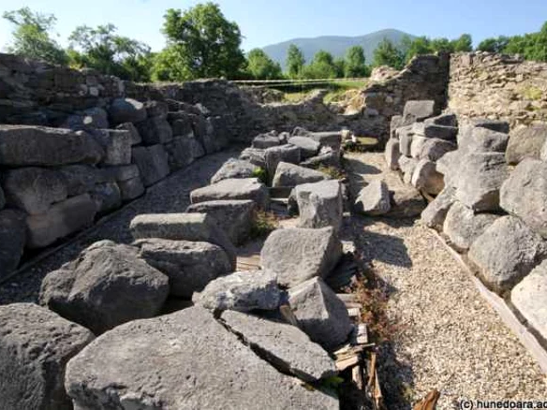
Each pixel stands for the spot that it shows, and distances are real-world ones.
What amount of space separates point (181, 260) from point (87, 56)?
52444 millimetres

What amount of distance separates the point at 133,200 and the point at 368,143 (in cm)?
828

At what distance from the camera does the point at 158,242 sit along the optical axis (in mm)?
3559

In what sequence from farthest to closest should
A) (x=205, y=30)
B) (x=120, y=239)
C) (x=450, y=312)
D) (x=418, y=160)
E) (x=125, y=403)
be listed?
1. (x=205, y=30)
2. (x=418, y=160)
3. (x=120, y=239)
4. (x=450, y=312)
5. (x=125, y=403)

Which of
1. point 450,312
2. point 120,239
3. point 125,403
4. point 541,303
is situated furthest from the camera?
point 120,239

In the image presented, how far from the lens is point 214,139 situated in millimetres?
11765

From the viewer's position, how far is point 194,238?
371 cm

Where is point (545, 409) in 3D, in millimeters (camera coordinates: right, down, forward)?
(2094, 1573, 2664)

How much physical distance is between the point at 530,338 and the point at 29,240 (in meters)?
6.07

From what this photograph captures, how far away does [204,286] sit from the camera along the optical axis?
10.9ft

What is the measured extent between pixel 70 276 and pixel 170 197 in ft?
14.4

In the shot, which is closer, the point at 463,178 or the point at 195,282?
the point at 195,282

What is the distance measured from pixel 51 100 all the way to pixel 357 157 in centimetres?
823

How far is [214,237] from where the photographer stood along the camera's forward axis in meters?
3.78

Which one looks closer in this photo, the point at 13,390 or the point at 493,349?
the point at 13,390

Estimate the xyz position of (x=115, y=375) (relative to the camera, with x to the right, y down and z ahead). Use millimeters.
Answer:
(-886, 962, 2022)

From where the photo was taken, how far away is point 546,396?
2778 mm

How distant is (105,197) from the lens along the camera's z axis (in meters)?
6.46

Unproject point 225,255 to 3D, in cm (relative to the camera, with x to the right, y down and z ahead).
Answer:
(-48, 50, 354)

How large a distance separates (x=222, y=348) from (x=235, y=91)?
11.9 meters

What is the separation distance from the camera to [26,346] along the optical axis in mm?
2298

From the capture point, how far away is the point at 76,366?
210 cm

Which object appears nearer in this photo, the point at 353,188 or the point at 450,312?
the point at 450,312
